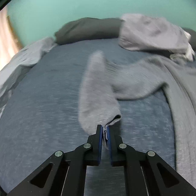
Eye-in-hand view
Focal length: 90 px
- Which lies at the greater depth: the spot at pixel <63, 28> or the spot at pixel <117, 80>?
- The spot at pixel <63, 28> lies farther out.
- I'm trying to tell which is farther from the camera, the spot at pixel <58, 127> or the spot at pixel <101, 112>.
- The spot at pixel <58, 127> is the farther one.
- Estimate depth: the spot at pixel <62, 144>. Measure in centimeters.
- I'd say 19.8 cm.
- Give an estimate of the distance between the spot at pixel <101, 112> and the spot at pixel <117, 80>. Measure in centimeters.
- Close to 12.4 cm.
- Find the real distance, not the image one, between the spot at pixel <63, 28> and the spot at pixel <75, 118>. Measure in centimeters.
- Approximately 85.8 cm.
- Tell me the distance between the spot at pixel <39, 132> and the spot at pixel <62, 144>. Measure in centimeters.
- Looks like 9.7 cm.
